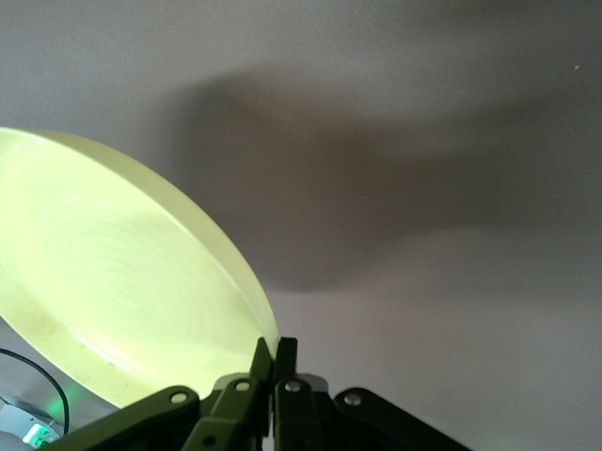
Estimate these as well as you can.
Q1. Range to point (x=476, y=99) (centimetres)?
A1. 19.8 centimetres.

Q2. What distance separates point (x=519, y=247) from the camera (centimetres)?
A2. 23.9 centimetres.

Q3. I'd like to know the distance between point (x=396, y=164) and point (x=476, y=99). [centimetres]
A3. 5.9 centimetres.

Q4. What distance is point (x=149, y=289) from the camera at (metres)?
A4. 0.175 metres.

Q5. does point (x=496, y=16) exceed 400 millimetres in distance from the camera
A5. No.

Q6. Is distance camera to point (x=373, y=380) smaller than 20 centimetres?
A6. No.

